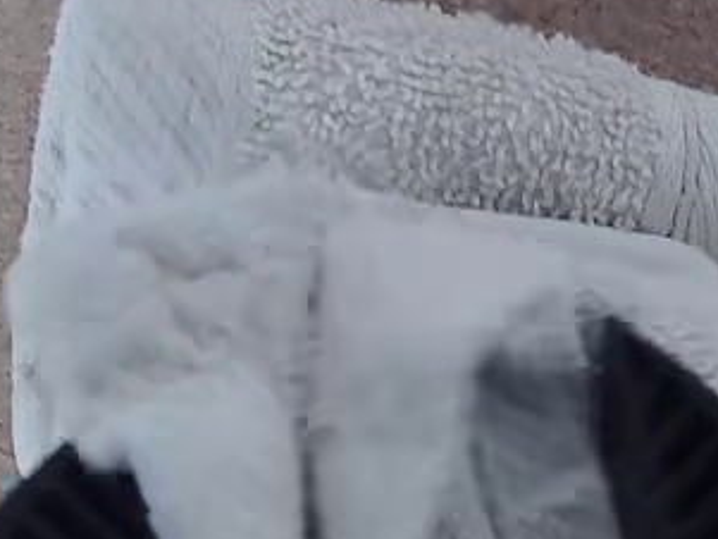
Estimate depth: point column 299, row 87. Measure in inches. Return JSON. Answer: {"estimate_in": 5.3}
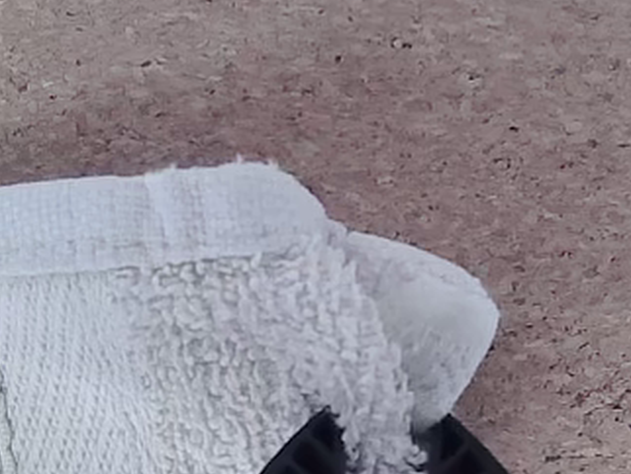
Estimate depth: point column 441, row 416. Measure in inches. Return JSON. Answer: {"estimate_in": 4.9}
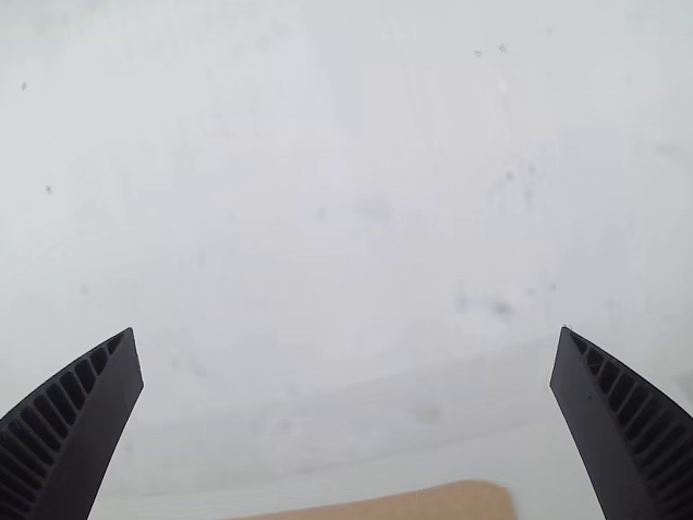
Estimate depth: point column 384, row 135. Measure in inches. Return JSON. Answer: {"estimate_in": 26.0}
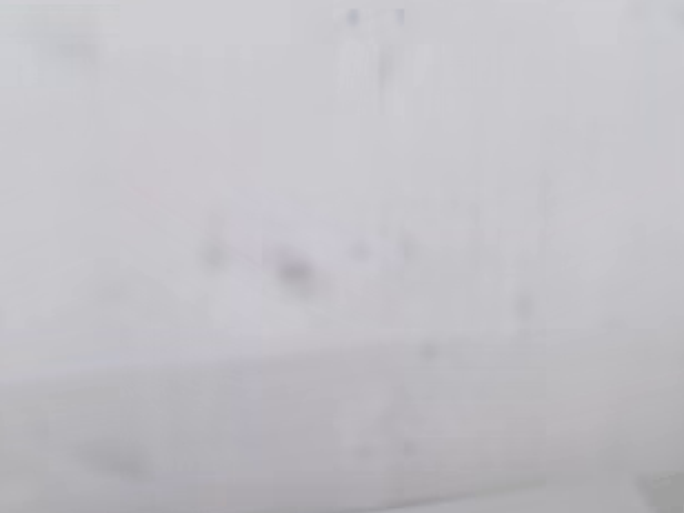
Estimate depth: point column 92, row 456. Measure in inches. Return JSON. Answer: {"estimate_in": 30.7}
